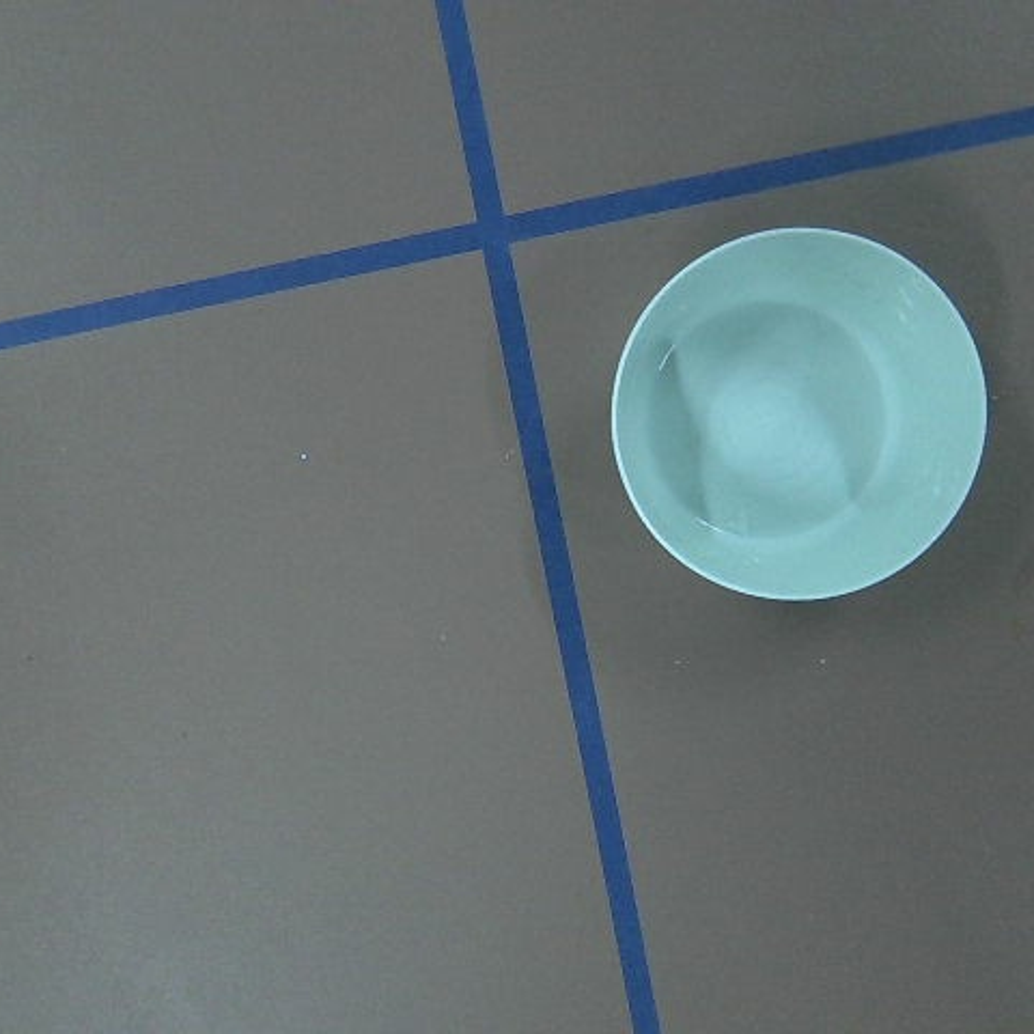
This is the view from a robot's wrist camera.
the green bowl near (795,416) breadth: 12.2 cm
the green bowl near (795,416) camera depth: 36.4 cm
